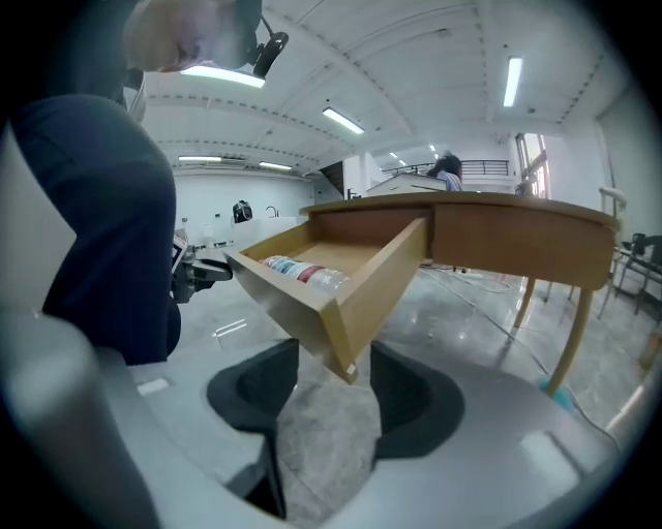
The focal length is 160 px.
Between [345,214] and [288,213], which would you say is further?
[288,213]

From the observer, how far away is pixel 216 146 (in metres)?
3.00

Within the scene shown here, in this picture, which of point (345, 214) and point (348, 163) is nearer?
point (345, 214)

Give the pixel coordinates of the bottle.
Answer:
[300, 271]

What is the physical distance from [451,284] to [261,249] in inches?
43.57

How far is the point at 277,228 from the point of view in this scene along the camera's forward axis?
2.53 metres

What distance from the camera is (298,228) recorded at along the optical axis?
45.3 cm

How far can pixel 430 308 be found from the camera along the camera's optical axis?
656 mm

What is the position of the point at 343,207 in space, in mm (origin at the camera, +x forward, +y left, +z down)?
(357, -28, -136)

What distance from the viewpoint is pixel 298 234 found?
0.45 m

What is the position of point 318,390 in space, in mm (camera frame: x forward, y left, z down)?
(333, 36, 320)

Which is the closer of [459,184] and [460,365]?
[460,365]

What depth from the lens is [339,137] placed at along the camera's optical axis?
3.71m

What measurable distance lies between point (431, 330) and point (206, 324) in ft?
3.24

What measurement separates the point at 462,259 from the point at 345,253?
0.24 m

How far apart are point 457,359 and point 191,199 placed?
6.44 meters

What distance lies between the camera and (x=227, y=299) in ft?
2.87

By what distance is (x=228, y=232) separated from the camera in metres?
4.91
